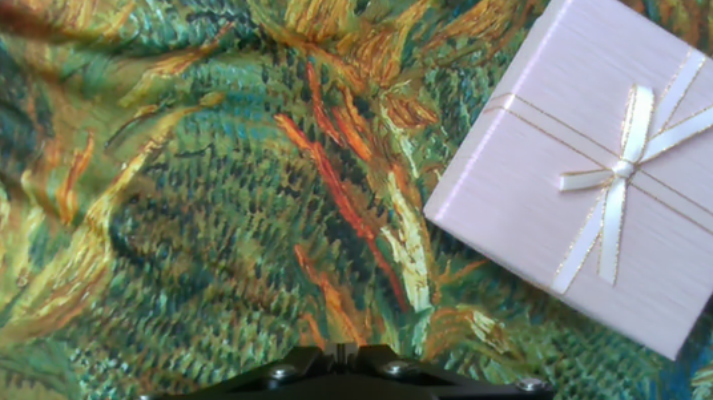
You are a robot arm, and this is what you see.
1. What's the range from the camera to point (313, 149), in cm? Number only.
38.2
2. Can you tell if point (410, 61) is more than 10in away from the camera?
yes
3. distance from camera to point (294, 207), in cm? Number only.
38.3
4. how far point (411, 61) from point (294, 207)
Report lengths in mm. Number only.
118
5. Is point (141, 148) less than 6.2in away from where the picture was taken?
no
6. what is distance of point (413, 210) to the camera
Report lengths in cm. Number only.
38.7
